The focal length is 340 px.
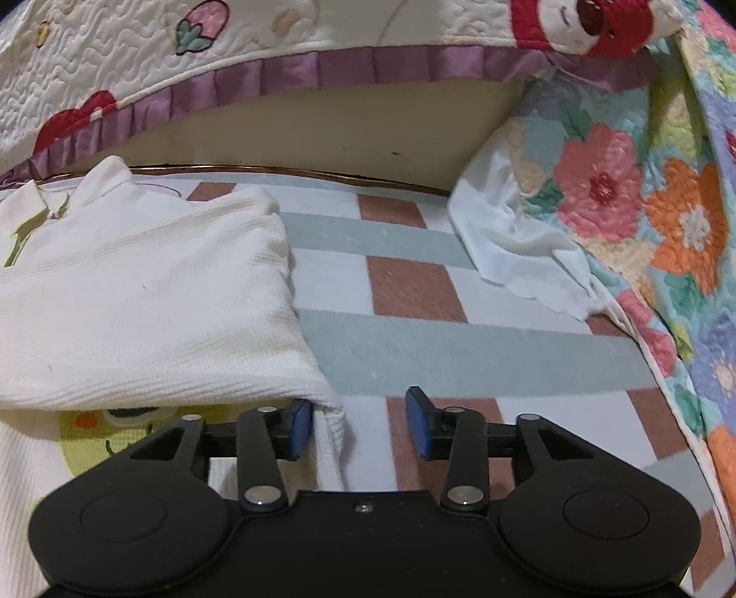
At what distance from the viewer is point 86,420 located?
0.402 feet

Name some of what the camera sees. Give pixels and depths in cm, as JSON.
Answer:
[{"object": "floral quilt", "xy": [643, 207], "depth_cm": 35.3}, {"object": "checked blanket", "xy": [413, 285], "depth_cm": 27.3}, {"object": "shirt", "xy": [138, 299], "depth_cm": 18.2}, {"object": "purple frill", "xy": [276, 69], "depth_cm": 30.8}, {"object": "white cloth", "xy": [514, 244], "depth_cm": 34.5}]

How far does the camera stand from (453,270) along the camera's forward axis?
0.30m

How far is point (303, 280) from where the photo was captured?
25.4cm

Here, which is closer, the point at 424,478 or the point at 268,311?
the point at 424,478

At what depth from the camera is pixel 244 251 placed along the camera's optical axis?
0.747 feet

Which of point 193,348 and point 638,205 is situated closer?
point 193,348

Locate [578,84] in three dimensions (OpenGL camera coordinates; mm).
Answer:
(266, 283, -283)

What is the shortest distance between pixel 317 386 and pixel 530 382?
159 millimetres

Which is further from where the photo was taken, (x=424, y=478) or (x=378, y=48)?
(x=378, y=48)

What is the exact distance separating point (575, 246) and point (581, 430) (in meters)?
0.25

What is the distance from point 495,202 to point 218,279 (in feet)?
1.10

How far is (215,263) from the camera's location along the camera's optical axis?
0.22 metres

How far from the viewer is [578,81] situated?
0.916 feet

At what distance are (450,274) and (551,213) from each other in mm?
235

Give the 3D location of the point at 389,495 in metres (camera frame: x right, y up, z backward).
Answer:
(0.006, -0.035, -0.060)

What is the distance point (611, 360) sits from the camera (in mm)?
251

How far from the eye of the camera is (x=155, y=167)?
37.7 centimetres
